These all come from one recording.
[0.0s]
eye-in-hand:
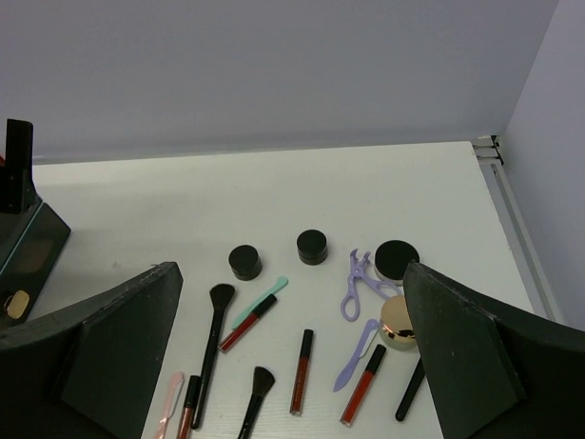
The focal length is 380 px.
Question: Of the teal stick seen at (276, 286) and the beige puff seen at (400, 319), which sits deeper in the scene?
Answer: The teal stick

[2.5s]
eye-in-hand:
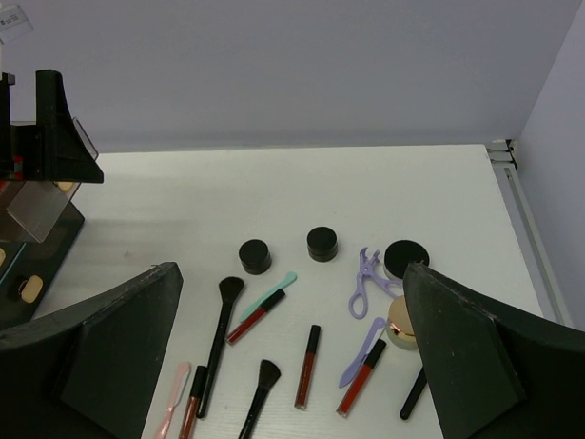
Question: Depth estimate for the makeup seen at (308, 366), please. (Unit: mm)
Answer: 467 mm

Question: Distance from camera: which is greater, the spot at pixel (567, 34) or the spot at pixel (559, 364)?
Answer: The spot at pixel (567, 34)

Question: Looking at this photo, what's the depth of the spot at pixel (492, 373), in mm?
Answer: 82 mm

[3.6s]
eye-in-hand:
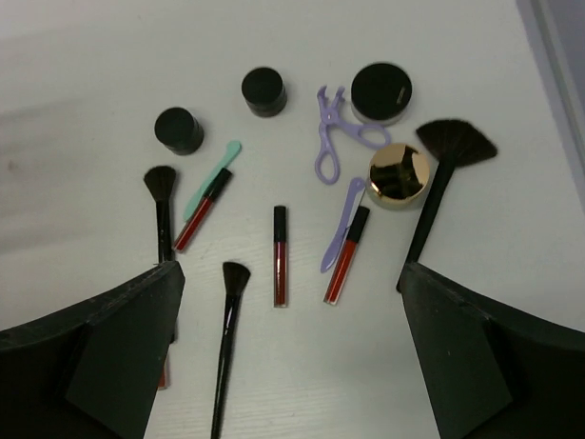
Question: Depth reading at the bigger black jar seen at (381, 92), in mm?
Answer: 384 mm

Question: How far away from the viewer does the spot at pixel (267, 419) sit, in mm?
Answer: 364 mm

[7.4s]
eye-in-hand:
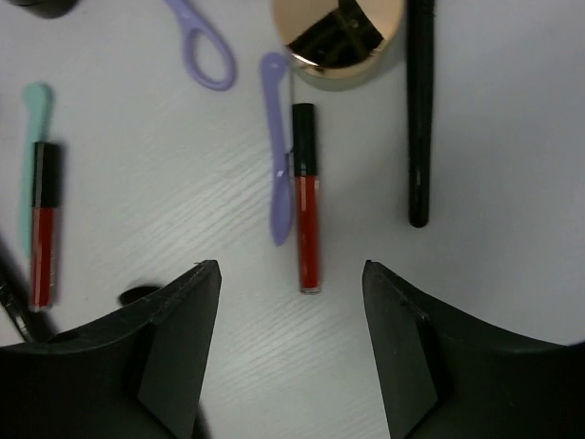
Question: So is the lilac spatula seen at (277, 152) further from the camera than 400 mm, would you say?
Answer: No

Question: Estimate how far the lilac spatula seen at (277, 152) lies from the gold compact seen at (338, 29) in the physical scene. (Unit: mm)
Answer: 73 mm

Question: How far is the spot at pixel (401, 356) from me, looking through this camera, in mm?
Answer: 96 mm

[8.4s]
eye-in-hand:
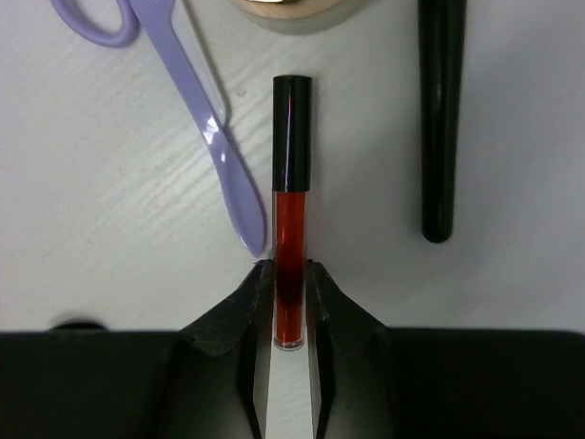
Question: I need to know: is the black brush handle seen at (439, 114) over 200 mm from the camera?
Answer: No

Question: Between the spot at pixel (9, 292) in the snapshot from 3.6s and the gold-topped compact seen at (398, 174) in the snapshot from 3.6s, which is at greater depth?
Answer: The spot at pixel (9, 292) in the snapshot from 3.6s

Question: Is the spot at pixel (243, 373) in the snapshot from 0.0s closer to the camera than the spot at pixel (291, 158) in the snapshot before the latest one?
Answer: No

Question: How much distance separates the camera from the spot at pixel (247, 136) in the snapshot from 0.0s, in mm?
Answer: 755 mm

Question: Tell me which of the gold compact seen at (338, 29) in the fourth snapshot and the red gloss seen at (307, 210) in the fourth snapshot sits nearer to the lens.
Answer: The gold compact

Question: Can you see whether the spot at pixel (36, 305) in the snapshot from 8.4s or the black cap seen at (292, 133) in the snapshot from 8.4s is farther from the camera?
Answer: The spot at pixel (36, 305) in the snapshot from 8.4s

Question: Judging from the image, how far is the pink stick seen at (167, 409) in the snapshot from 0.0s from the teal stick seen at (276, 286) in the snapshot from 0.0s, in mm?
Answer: 211 mm

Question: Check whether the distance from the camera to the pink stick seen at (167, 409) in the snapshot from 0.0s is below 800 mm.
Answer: Yes

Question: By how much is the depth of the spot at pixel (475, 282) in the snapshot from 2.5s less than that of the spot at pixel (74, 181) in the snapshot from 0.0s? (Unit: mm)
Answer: 230 mm

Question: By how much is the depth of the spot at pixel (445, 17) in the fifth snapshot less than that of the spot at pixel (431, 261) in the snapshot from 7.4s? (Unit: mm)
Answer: 99 mm

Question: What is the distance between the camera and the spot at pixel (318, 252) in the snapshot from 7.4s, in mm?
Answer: 210 mm

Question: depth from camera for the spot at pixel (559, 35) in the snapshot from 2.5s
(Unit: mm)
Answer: 552 mm

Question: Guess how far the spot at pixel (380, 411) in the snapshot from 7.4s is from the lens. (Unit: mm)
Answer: 224 mm

